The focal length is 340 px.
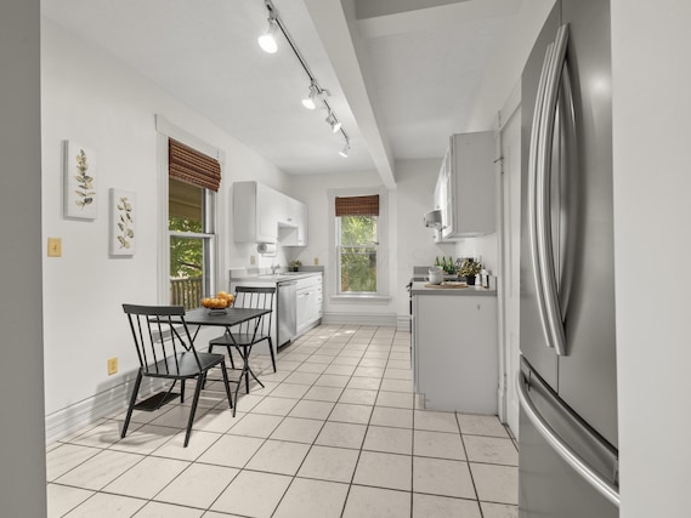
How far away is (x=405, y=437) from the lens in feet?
7.24

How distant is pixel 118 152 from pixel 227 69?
1.10 metres

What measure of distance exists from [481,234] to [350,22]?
77.0 inches

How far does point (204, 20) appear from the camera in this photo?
2.19 meters

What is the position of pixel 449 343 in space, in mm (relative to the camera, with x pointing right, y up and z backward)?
(805, -655, -2596)

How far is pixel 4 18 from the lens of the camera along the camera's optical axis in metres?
0.42

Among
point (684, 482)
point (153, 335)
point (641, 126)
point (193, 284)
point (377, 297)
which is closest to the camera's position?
point (684, 482)

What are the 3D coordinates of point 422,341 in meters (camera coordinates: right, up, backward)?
(0.60, -0.64, -2.63)

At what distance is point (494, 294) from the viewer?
2.52 metres

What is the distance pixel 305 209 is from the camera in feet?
19.9

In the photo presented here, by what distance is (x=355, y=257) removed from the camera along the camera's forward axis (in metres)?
6.08

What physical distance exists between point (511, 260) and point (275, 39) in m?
2.06

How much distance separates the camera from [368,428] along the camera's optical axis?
7.61ft

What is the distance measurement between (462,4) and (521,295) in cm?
165

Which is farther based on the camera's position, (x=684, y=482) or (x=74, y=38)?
(x=74, y=38)

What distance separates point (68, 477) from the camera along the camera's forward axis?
1.83 metres

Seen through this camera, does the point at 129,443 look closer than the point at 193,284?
Yes

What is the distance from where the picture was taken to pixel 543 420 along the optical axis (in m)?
0.80

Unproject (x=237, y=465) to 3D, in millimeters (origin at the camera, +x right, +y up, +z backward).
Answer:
(-613, -1171, -1923)

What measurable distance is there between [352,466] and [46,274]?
221cm

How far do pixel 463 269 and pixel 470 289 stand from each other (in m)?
0.53

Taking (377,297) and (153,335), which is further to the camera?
(377,297)

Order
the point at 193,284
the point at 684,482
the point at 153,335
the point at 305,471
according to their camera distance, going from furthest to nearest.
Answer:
the point at 193,284, the point at 153,335, the point at 305,471, the point at 684,482
